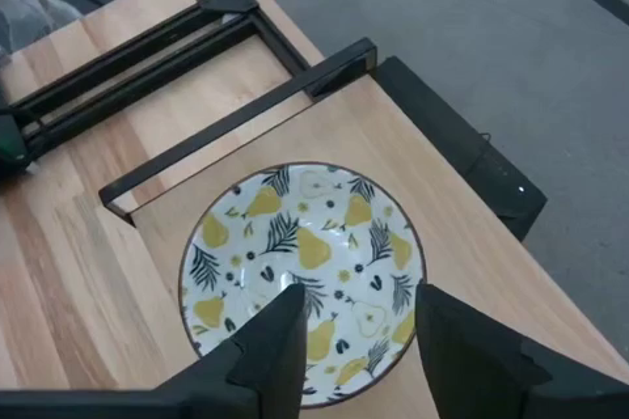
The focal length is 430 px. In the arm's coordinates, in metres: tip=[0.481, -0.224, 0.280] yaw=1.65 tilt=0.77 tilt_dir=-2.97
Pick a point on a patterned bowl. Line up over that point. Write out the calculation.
Patterned bowl: at (305, 227)
Going straight down, the gripper lands at: (359, 353)
Gap right in the picture ≈ -0.029 m
Gap up in the picture ≈ 0.072 m
Picture right, in the arm's axes = (cos(yaw), sin(yaw)) = (cos(1.65), sin(1.65)) = (-0.079, 0.997)
Picture up, in the arm's axes = (-sin(yaw), cos(yaw)) = (-0.997, -0.079)
Move = gap right × picture right + gap up × picture up = -0.029 × (-0.079, 0.997) + 0.072 × (-0.997, -0.079) = (-0.069, -0.035) m
Target = tip + move = (0.481, -0.224) + (-0.069, -0.035) = (0.412, -0.259) m
Distance to move = √((-0.069)² + (-0.035)²) = 0.077 m
Lined up to begin with (within 0.02 m)? 0.077 ≥ 0.02, so no
